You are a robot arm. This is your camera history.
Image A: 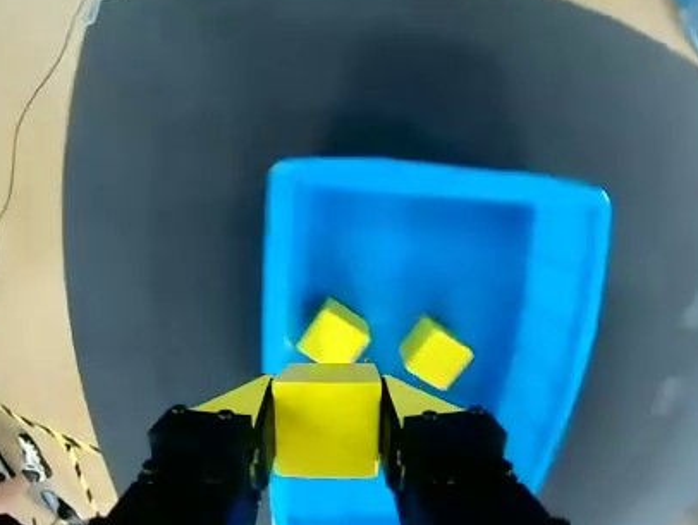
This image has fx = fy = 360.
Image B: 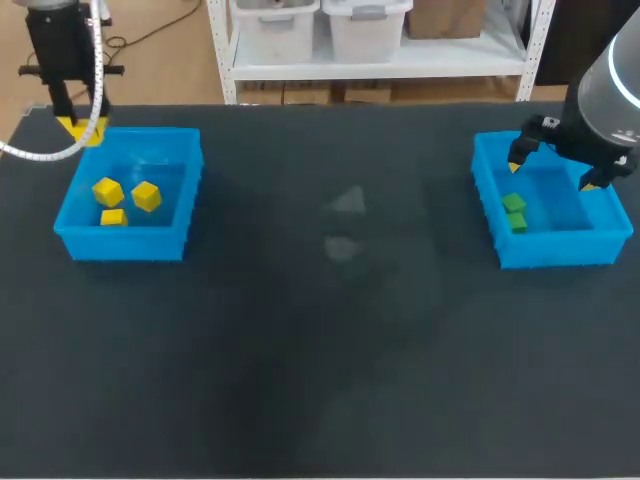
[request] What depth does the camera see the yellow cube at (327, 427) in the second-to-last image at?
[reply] approximately 10.3cm
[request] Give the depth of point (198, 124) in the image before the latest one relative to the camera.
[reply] approximately 20.8cm
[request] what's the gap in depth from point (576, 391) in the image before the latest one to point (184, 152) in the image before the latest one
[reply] approximately 4.2cm
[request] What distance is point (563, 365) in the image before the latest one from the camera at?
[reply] approximately 17.6cm
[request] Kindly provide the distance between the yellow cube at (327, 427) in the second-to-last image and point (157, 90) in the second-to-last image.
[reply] approximately 23.1cm
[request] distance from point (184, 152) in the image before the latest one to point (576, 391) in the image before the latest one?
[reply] approximately 28.2cm
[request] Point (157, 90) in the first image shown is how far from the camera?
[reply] approximately 20.2cm
